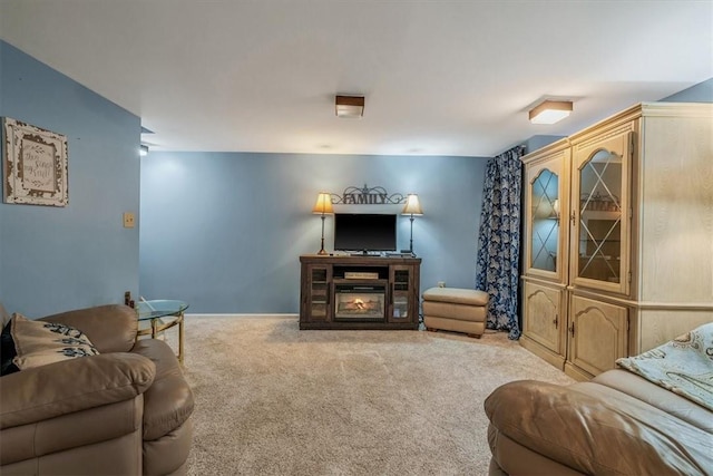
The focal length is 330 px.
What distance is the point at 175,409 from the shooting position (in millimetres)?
1399

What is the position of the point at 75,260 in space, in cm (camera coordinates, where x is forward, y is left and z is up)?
(238, 205, -16)

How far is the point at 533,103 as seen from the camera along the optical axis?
266cm

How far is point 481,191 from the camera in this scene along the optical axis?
4613mm

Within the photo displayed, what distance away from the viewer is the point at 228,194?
4.58m

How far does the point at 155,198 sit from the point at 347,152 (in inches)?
107

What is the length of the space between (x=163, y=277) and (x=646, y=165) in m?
5.27

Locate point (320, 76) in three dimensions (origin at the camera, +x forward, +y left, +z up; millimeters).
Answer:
(2248, 249, 1110)

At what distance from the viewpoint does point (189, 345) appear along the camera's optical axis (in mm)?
3412

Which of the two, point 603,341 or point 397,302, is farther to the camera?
point 397,302

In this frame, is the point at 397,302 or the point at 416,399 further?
the point at 397,302

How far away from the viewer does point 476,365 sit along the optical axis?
9.77ft

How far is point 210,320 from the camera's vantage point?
14.4 ft

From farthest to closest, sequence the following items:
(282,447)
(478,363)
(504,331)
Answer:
(504,331) → (478,363) → (282,447)

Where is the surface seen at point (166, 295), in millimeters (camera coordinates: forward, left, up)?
(4523, 2626, -801)

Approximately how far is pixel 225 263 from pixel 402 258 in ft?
8.09

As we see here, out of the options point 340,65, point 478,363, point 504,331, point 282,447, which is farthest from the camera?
point 504,331

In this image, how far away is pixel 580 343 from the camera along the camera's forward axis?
2.65m

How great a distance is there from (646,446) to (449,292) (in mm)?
3159

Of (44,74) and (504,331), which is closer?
(44,74)

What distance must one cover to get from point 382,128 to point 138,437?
10.1ft

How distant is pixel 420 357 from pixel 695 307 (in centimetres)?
201

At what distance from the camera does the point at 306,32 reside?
1.77 meters
